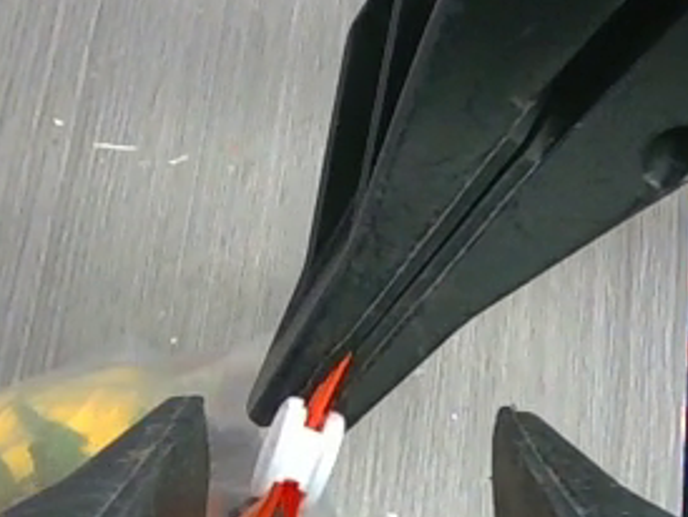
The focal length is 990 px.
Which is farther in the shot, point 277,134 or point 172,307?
point 277,134

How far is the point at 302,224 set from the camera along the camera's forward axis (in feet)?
1.381

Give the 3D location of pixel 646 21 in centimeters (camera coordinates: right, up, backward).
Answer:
(3.5, 2.8, -11.6)

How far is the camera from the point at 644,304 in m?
0.446

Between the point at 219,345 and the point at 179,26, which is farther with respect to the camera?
the point at 179,26

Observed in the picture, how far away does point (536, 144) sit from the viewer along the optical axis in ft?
0.419

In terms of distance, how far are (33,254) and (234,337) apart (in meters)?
0.086

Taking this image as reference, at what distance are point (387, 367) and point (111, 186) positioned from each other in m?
0.282

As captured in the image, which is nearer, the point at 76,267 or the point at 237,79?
the point at 76,267

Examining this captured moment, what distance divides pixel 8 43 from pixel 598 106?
13.76 inches

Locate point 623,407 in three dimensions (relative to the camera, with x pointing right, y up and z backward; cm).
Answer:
(12.3, -6.6, -42.8)

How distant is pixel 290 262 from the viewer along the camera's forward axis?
1.361ft

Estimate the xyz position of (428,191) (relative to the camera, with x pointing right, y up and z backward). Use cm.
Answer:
(1.1, 0.9, -13.3)

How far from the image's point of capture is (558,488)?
0.344ft

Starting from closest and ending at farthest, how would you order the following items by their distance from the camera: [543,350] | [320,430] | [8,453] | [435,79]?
[435,79], [320,430], [8,453], [543,350]

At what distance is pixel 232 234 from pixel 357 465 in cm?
10.9

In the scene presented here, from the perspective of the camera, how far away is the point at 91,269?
1.297ft

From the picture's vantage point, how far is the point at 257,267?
16.18 inches

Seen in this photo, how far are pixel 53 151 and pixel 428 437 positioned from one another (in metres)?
0.193

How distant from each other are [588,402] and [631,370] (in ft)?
0.088

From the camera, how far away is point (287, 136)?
432mm

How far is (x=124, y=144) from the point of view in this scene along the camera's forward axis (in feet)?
1.359

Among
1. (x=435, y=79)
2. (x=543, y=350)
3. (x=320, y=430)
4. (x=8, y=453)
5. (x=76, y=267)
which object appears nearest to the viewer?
(x=435, y=79)
